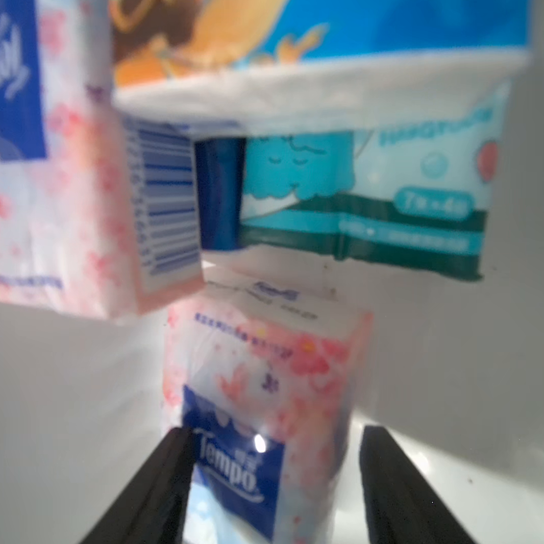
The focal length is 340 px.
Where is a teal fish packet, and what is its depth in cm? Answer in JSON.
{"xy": [381, 195], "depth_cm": 6.7}
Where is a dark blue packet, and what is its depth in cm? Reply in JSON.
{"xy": [218, 153], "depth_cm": 7.4}
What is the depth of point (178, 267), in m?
0.068
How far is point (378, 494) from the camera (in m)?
0.081
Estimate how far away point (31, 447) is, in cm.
9.2
